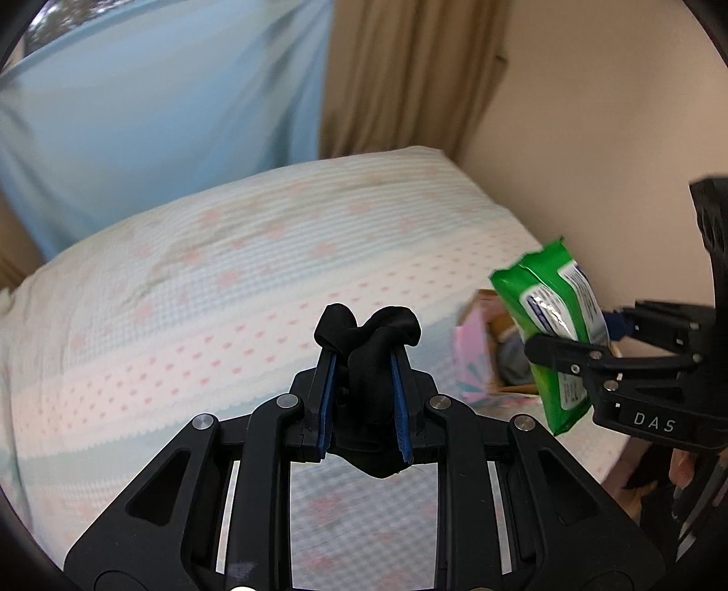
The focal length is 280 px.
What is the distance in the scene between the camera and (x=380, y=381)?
0.09 metres

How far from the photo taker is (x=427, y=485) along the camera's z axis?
0.30 metres

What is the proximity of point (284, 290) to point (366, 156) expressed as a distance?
0.44m

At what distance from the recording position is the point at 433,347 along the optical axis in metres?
0.43

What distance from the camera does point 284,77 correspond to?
0.66 m

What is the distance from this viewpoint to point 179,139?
0.62 meters

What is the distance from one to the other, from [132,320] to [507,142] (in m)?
1.10

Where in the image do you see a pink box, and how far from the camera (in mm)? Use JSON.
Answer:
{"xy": [473, 359], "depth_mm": 380}

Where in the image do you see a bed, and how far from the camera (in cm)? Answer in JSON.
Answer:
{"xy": [205, 291], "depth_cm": 43.4}

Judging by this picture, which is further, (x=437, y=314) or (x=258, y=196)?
(x=258, y=196)

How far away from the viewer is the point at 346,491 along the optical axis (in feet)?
0.94

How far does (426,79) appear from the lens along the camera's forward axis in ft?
2.35

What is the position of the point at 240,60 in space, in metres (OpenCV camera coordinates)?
(-0.343, -0.620, 0.546)

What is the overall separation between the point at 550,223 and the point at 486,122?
41.3 centimetres

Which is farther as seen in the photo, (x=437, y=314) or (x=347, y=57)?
(x=347, y=57)

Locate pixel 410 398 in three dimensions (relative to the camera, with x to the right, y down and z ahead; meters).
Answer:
(0.014, 0.034, 0.076)

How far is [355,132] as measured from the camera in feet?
2.52

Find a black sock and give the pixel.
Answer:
[370,359]

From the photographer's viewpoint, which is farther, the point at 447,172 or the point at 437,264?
the point at 447,172

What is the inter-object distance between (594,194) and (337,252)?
2.342ft
